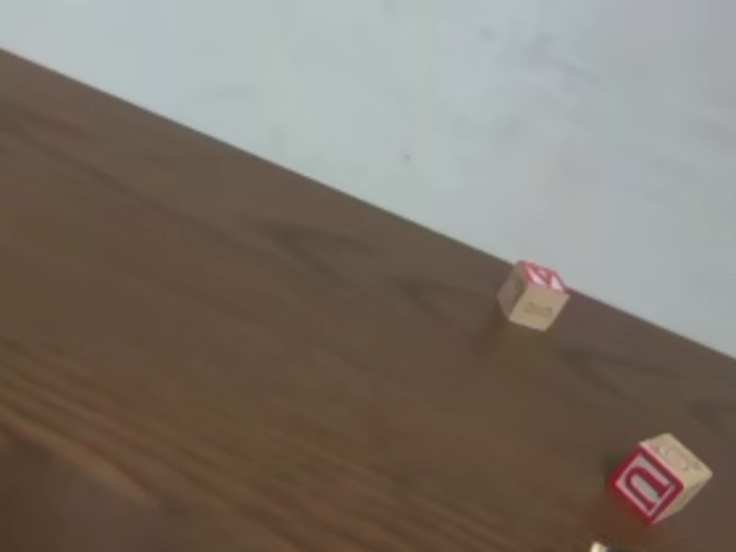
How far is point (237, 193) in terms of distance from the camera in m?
0.55

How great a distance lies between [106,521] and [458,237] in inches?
15.24

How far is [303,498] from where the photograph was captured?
1.133 feet

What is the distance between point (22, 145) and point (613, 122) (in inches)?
14.88

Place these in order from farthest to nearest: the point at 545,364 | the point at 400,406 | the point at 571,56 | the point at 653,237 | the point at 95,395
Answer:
the point at 653,237 > the point at 571,56 > the point at 545,364 > the point at 400,406 > the point at 95,395

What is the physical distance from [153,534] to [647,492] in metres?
0.25

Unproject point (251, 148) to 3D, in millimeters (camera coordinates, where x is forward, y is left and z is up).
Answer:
(608, 85, 91)

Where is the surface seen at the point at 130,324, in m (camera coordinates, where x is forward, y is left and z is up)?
(0.389, 0.112, -0.023)

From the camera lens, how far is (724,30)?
55.8 centimetres

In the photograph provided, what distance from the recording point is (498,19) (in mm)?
562

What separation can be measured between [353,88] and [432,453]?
0.919 ft

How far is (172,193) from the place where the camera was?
51.2 cm

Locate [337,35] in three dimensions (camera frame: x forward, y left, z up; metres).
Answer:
(0.572, 0.022, 0.160)

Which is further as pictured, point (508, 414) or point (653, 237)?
point (653, 237)

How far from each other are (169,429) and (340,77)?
0.32m

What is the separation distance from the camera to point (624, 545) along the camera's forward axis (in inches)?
16.18

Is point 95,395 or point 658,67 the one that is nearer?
point 95,395

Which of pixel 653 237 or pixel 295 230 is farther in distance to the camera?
pixel 653 237

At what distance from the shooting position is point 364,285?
0.51 metres

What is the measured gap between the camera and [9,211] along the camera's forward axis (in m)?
0.42

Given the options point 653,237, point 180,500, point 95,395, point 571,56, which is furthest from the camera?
point 653,237

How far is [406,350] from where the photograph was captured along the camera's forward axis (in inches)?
18.65

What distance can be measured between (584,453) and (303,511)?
0.19 metres
